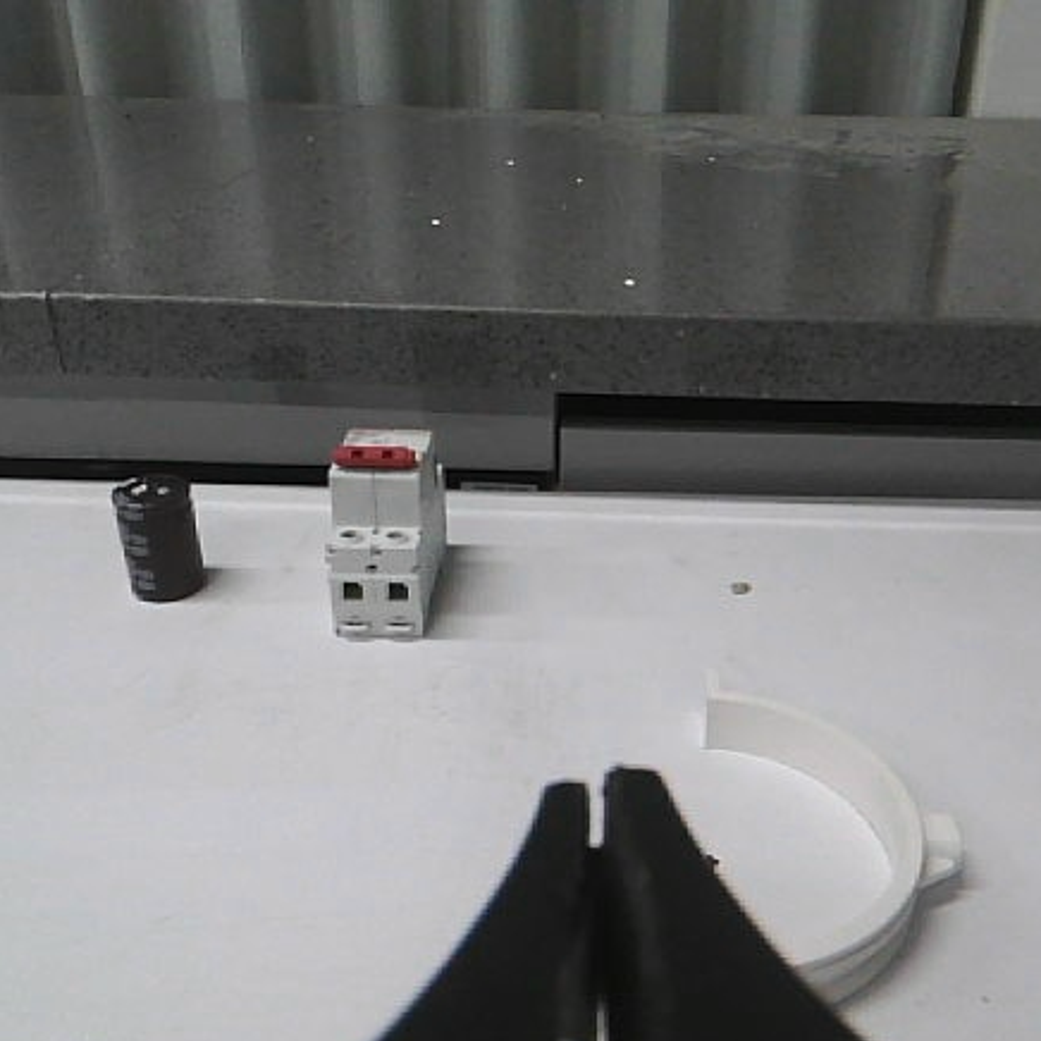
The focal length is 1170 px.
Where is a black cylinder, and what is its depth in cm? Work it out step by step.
Location: (156, 540)
Edges: (147, 477), (171, 603)
Size in pixels = √((171 - 147)² + (603 - 477)²) = 128 px
True size ≈ 5.3 cm
Depth = focal length · true size / size in pixels = 1170 · 5.3 / 128 = 48.4 cm
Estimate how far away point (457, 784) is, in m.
0.393
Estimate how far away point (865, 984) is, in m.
0.321
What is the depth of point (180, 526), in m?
0.482
